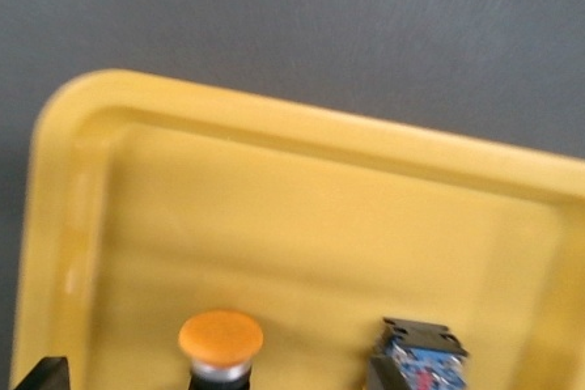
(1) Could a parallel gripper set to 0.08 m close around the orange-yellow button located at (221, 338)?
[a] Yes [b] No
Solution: a
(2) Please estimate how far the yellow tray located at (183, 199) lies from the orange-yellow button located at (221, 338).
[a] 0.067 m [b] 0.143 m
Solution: a
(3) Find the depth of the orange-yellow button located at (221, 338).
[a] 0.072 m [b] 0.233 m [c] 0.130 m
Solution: b
